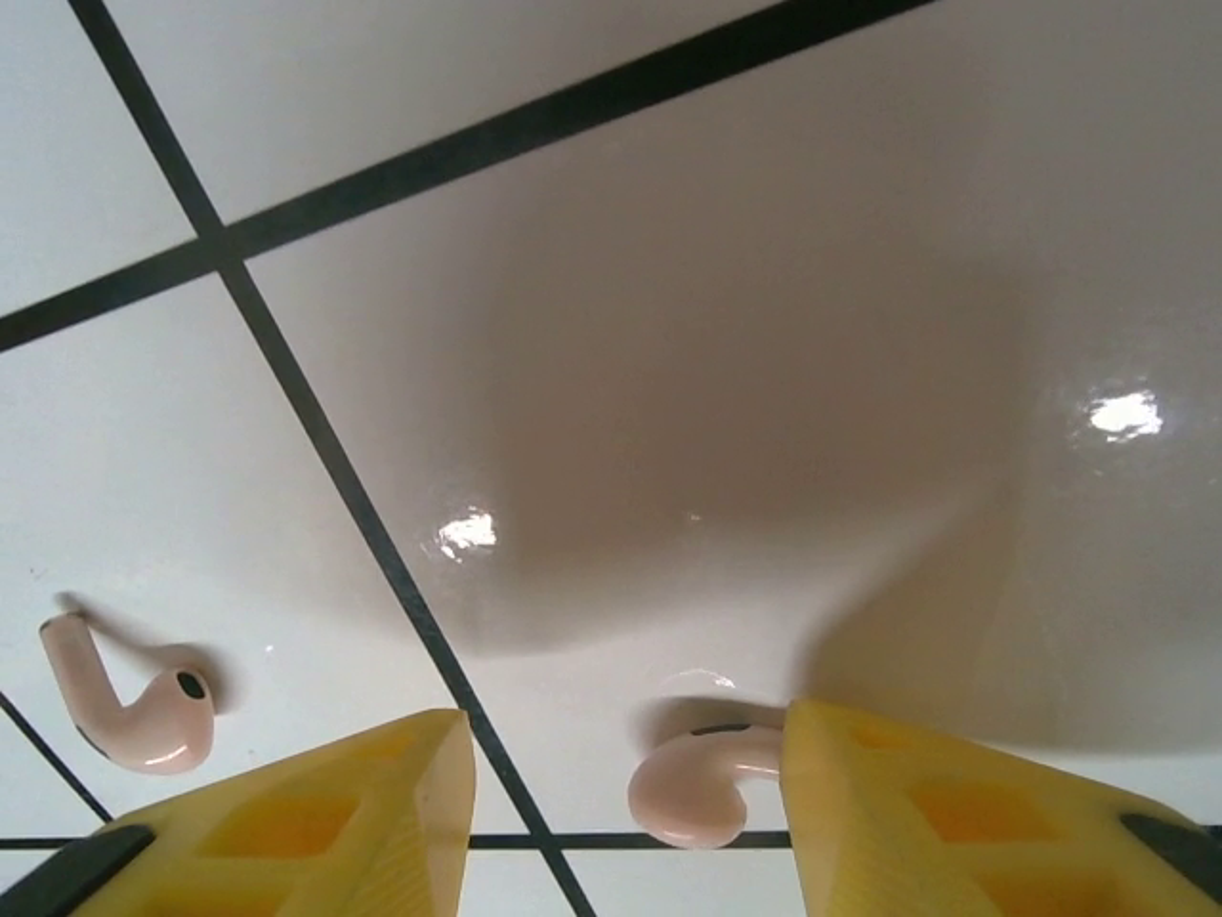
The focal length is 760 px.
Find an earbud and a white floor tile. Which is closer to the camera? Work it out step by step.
Earbud: pixel (159, 734), depth ≈ 11.6 cm
White floor tile: pixel (90, 209), depth ≈ 8.4 cm
Comparison: 8.4 < 11.6
Closer: white floor tile
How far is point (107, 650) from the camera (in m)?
0.126
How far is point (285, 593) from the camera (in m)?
0.108
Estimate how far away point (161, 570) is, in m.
0.112
